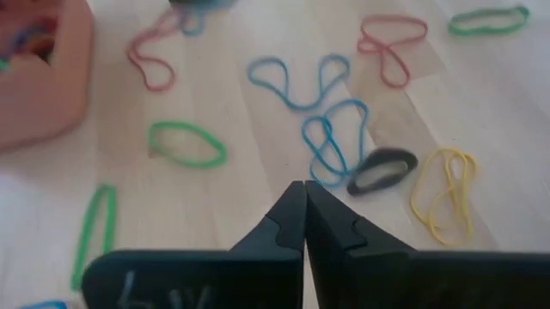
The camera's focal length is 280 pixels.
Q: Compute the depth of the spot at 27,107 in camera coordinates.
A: About 209mm.
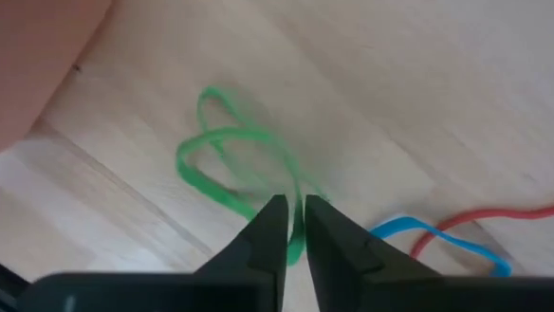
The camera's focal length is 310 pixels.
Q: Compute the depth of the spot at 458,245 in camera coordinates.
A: About 133mm.
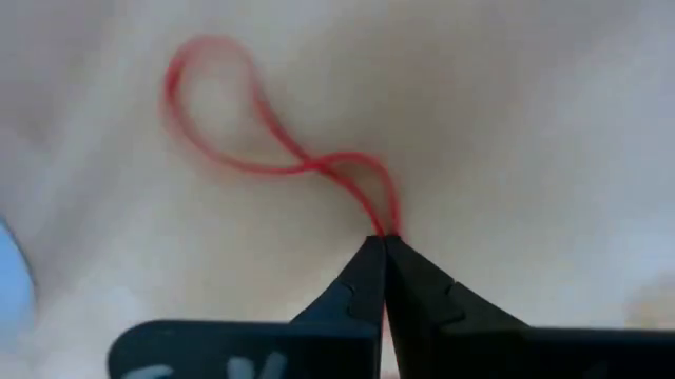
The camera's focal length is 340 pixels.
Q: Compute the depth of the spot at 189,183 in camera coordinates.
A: About 113mm.
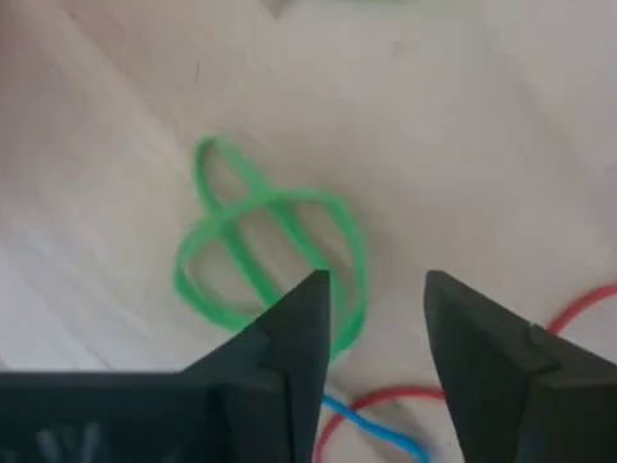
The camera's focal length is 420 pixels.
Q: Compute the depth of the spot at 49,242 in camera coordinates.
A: About 135mm.
